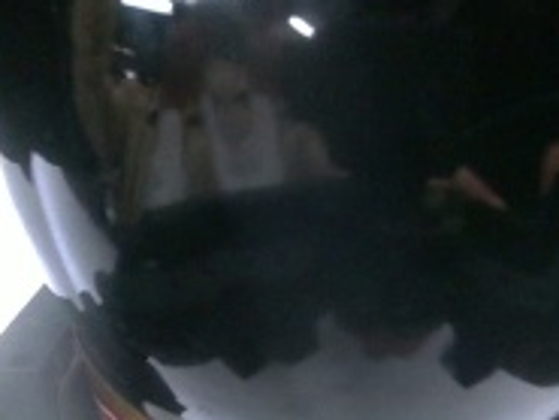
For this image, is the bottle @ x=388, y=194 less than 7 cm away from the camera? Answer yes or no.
Yes.
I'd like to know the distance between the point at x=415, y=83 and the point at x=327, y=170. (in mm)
7 mm.
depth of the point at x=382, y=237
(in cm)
4.2 cm.
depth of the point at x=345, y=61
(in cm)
3.9 cm.
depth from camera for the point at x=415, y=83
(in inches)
1.5 in.
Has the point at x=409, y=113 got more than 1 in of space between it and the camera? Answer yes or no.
Yes.
